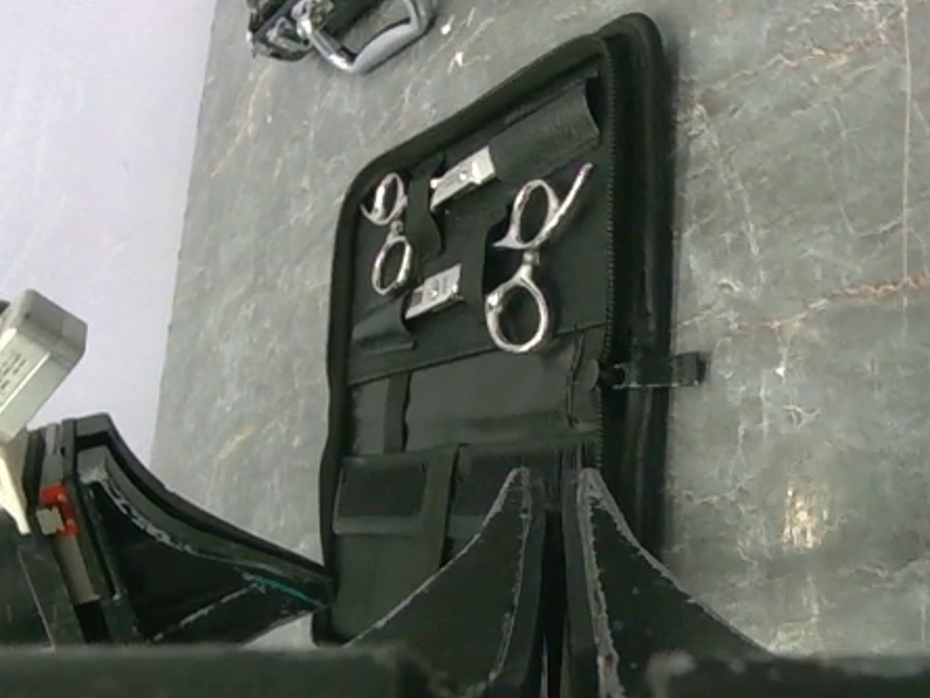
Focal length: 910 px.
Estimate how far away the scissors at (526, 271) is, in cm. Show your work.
True size ≈ 5.5 cm
Opposite edges: (506, 349), (549, 183)
Size in the image = √((549 − 506)² + (349 − 183)²) = 171 px
Depth = focal length × true size ÷ size in the image = 910 × 5.5 ÷ 171 = 29.3 cm
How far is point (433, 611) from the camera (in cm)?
8.6
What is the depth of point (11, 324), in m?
0.29
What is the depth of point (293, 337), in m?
0.51
